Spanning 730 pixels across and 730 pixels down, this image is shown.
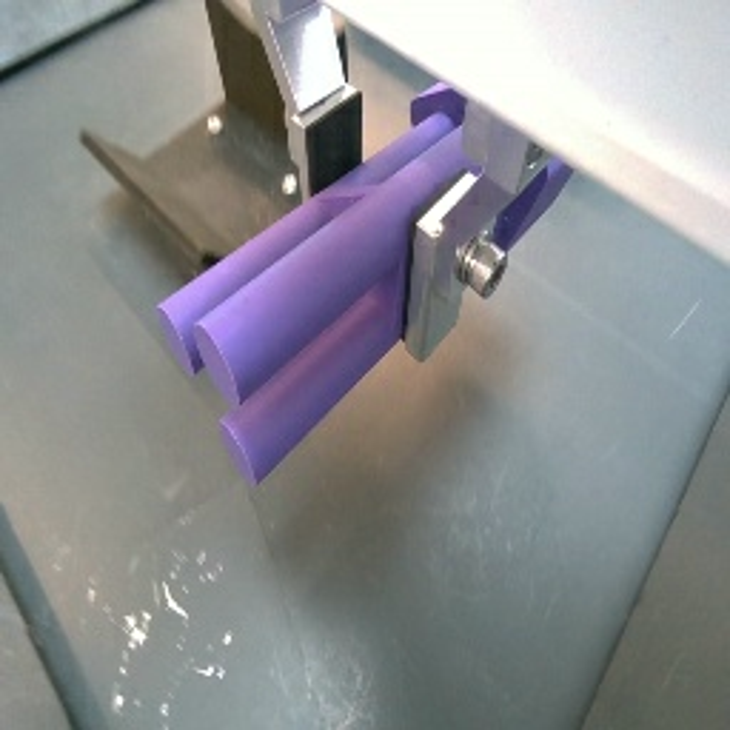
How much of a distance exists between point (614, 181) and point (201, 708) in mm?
174

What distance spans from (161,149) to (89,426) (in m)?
0.15

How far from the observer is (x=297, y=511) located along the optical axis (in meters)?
0.19

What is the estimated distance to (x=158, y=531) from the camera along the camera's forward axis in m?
0.19

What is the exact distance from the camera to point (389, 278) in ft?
0.39

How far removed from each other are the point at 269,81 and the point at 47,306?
0.532 feet

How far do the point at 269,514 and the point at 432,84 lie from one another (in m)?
0.27

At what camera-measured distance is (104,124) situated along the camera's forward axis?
1.067ft

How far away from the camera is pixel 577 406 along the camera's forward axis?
0.21 meters

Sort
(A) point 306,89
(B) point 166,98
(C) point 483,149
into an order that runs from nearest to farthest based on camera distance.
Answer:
(C) point 483,149 → (A) point 306,89 → (B) point 166,98

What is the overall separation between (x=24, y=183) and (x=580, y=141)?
1.160ft

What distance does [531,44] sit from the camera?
64mm

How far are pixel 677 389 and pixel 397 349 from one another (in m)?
0.13

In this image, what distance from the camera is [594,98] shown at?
0.198 ft

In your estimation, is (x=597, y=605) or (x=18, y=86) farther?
(x=18, y=86)

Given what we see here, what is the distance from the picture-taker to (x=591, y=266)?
0.801ft

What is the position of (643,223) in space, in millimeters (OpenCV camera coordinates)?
(167, -62, 257)

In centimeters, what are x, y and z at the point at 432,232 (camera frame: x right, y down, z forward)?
(1.8, -2.4, 10.5)

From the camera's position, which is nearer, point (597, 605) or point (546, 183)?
point (546, 183)

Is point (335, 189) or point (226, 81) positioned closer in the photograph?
point (335, 189)

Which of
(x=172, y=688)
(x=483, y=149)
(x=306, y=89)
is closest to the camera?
(x=483, y=149)

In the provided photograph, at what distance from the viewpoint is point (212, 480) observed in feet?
0.65

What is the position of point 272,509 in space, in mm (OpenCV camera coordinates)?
(-36, 46, 190)
